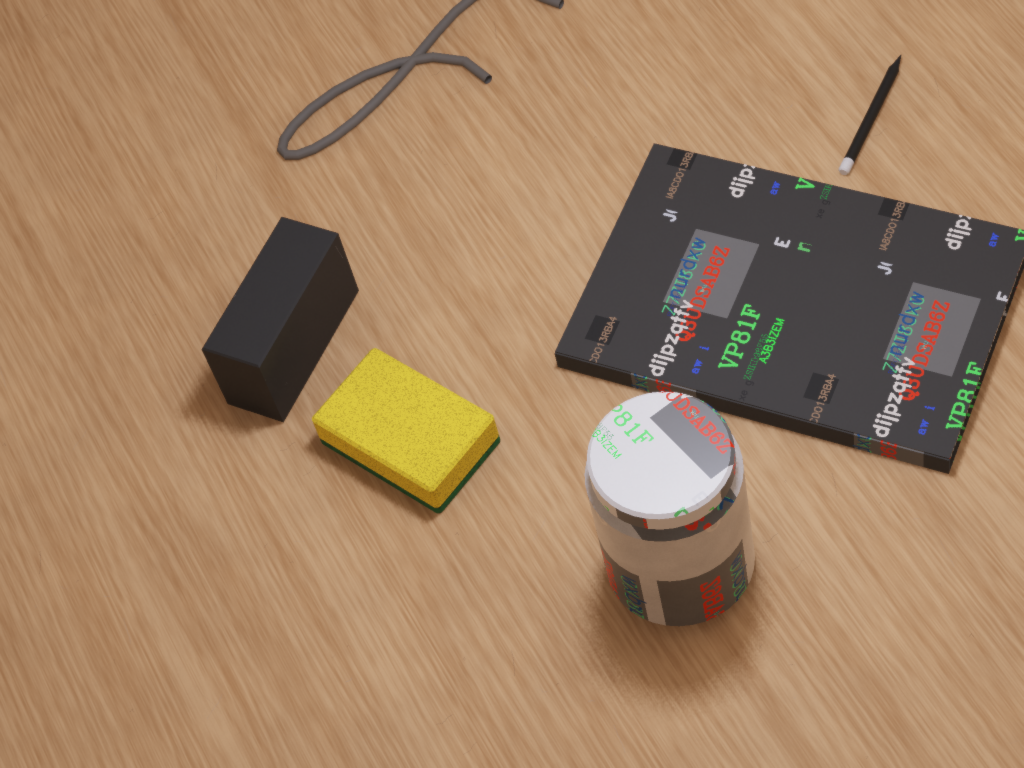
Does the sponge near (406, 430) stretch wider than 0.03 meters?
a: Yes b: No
a
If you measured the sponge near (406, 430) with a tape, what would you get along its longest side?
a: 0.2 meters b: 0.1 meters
b
